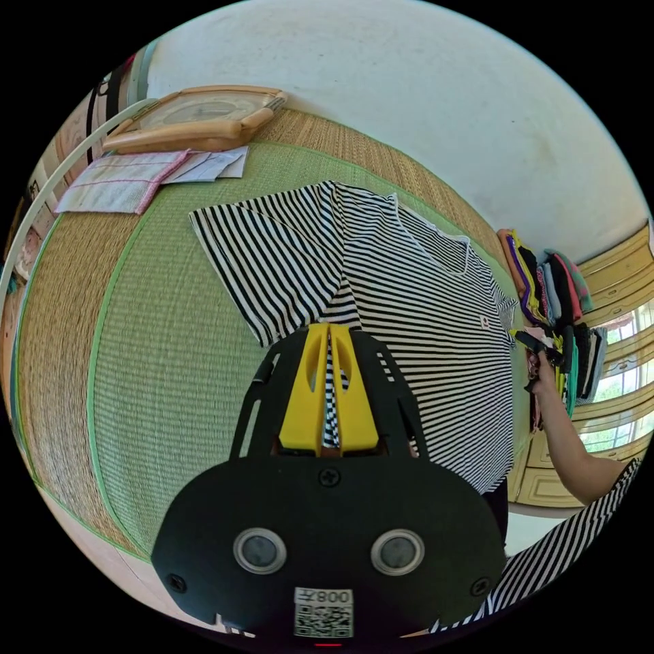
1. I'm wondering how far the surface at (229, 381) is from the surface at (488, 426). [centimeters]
52
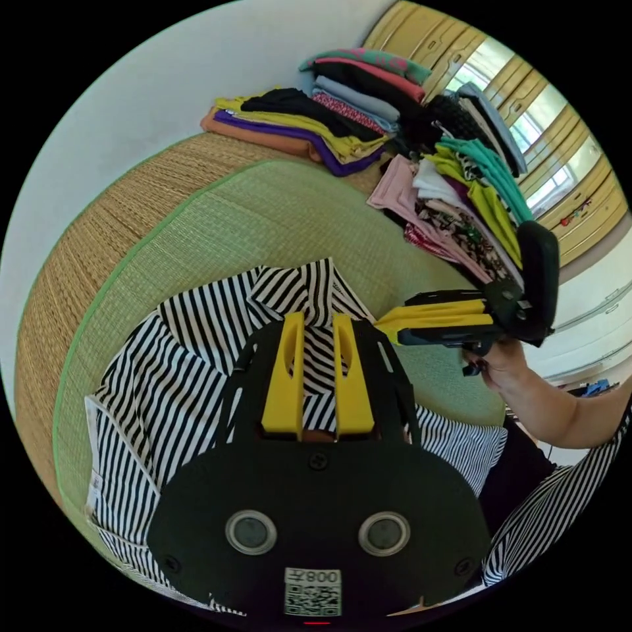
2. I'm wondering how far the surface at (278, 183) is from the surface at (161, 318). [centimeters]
29
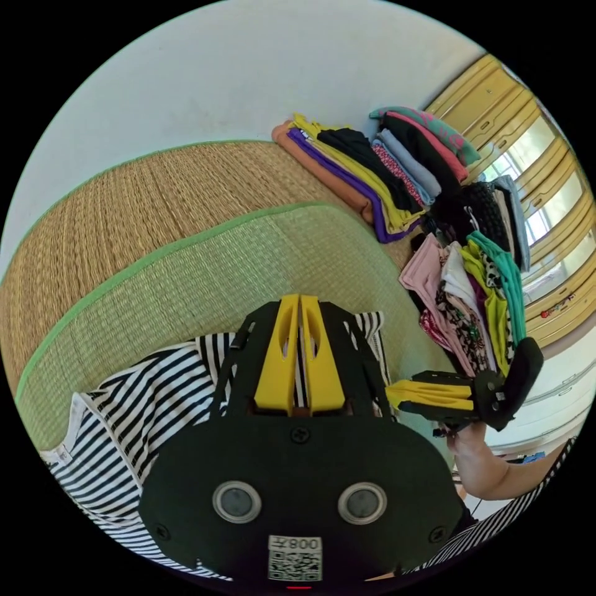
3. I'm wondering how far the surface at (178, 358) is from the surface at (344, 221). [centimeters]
36
